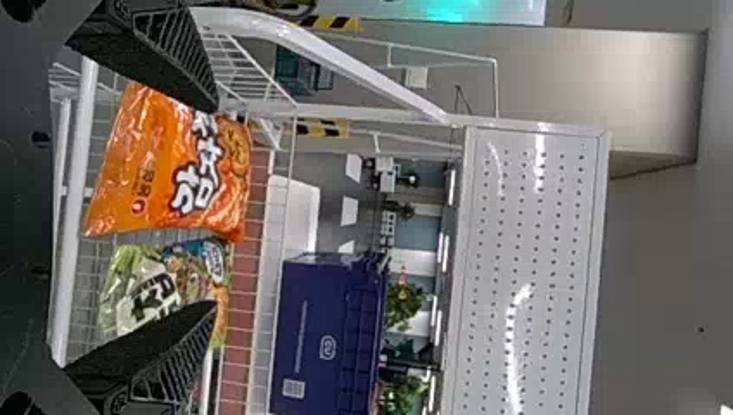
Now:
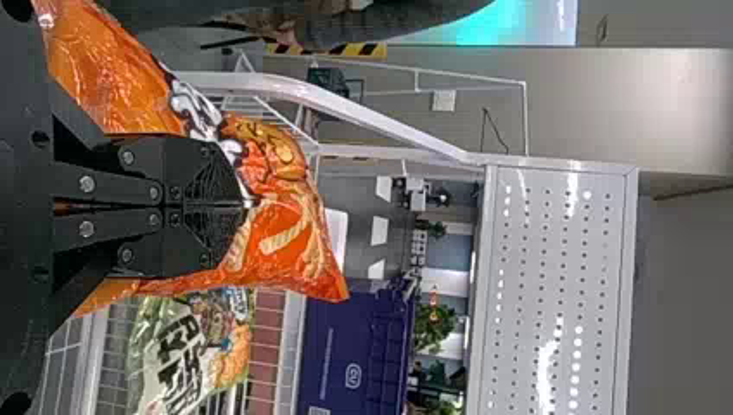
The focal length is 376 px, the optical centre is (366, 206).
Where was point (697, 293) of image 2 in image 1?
[647, 265]
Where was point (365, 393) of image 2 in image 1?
[339, 365]
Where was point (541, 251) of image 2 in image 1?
[518, 211]
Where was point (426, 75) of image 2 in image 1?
[399, 50]
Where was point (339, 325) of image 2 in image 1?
[314, 298]
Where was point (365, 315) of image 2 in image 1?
[339, 287]
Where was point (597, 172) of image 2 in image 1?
[571, 134]
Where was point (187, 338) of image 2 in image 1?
[162, 296]
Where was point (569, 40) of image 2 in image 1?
[539, 20]
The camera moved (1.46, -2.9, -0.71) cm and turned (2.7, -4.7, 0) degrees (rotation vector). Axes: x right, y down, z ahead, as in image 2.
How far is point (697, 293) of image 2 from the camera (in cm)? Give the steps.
In image 1: (647, 265)
Lens distortion: small
With the camera's turn undone = (647, 265) rotated by (-2.7, 4.7, 0) degrees = (701, 288)
Shift in y = 288 - 293 = -5 px, too small to triangulate
Depth by eye ~ 211.6 cm
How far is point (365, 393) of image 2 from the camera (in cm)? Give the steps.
In image 1: (339, 365)
Lens distortion: small
With the camera's turn undone = (339, 365) rotated by (-2.7, 4.7, 0) degrees = (370, 386)
Shift in y = 386 - 393 = -7 px, too small to triangulate
Depth by eye ~ 113.9 cm
